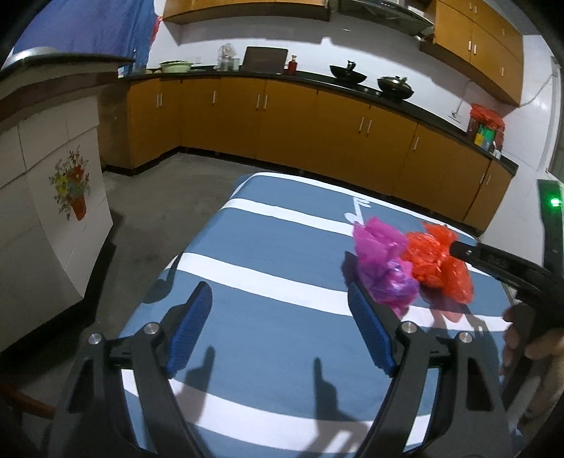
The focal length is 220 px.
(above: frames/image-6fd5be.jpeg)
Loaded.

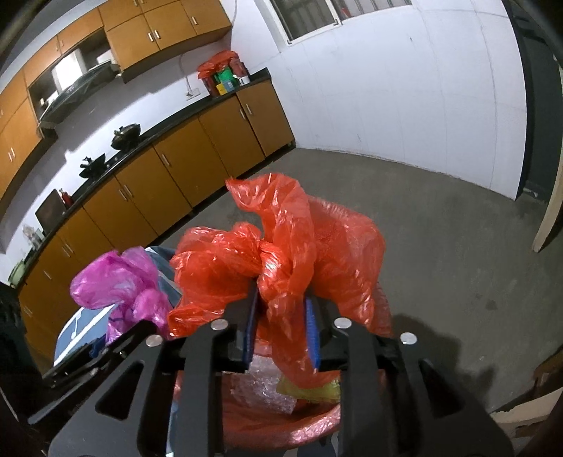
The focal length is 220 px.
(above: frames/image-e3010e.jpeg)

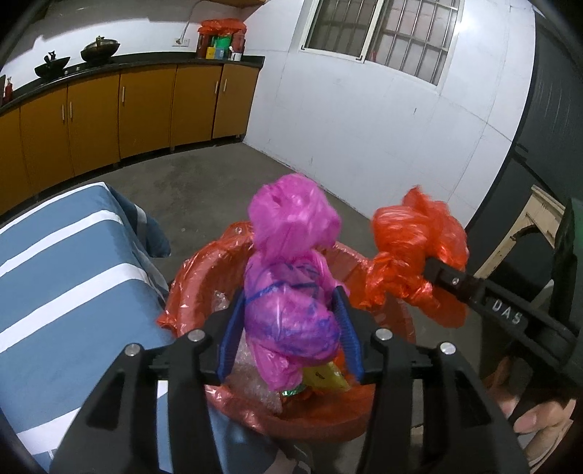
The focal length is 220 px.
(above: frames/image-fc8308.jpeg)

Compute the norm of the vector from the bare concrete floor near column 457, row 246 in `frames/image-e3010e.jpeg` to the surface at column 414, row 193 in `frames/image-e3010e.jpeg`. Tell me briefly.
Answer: My estimate is 414 millimeters.
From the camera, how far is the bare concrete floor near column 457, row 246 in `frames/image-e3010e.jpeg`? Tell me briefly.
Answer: Maybe 666 millimeters.
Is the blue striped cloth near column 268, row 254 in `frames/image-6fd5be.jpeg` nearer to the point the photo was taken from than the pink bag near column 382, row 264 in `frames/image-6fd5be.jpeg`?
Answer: No.
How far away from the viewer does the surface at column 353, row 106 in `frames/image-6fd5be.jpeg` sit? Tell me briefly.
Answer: Maybe 1258 millimeters.
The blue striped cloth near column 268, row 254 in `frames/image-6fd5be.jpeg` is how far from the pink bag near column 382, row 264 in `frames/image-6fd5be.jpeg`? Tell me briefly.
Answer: About 127 millimeters, straight-line.
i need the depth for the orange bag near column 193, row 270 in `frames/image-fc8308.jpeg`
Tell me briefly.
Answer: I'd estimate 232 millimeters.
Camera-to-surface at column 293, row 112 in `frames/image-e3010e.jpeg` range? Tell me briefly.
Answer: Somewhere near 1751 millimeters.
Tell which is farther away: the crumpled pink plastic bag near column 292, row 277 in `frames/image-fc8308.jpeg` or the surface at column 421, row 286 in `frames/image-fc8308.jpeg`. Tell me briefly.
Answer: My answer is the surface at column 421, row 286 in `frames/image-fc8308.jpeg`.
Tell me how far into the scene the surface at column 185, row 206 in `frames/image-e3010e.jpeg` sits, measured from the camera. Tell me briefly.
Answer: 1659 millimeters.
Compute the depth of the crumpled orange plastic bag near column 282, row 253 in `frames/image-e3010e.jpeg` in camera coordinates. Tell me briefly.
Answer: It's 97 millimeters away.
